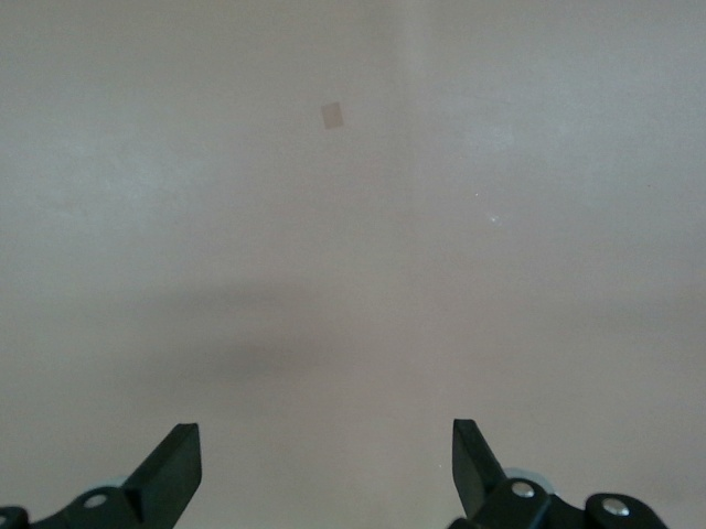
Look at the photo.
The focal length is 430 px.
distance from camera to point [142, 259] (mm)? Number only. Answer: 590
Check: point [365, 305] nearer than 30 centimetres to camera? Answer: No.
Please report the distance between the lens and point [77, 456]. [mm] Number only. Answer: 646
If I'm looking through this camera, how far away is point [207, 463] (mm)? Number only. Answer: 637
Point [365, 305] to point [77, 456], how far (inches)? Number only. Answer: 20
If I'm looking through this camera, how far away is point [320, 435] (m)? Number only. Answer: 0.62
